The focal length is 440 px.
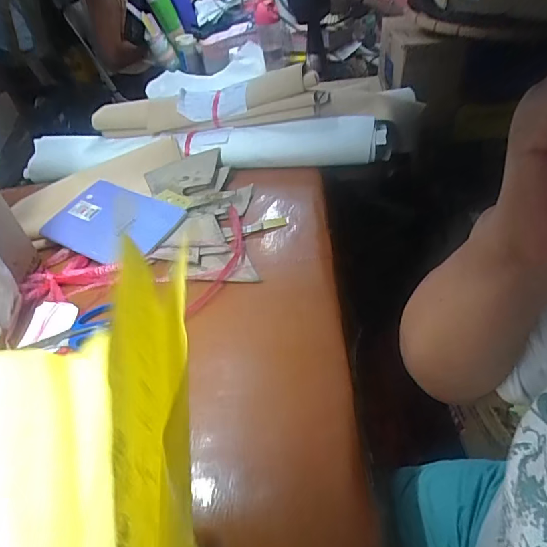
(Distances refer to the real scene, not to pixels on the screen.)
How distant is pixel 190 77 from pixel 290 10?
13.32 inches

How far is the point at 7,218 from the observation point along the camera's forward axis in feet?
2.008

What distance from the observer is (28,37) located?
1.788 metres

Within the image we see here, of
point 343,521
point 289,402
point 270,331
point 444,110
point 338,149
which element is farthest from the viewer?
point 444,110

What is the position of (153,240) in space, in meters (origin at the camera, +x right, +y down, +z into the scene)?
(-0.184, -0.051, 0.668)

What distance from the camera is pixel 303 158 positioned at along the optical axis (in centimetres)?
81.8

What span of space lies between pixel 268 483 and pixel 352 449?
0.089m

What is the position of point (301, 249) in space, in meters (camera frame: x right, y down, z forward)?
(0.041, -0.035, 0.644)

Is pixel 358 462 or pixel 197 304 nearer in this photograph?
pixel 358 462

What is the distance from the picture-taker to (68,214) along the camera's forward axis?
0.702m

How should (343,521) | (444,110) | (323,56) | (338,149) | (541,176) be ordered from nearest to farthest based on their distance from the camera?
(541,176) < (343,521) < (338,149) < (444,110) < (323,56)

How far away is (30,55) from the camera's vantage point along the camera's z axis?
1813 millimetres

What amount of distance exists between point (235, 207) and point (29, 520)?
22.08 inches

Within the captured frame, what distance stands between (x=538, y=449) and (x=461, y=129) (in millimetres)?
852

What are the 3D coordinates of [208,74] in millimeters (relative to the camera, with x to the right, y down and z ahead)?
(-199, -613, 1342)

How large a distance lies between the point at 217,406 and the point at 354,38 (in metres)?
1.322

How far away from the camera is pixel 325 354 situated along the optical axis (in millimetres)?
509

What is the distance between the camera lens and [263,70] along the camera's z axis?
133.9 cm

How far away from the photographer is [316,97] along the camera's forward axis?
80.4cm

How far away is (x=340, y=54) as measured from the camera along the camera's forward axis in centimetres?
138.8

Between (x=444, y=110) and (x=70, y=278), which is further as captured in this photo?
(x=444, y=110)

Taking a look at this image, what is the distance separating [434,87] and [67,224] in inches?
28.99

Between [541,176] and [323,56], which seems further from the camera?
[323,56]
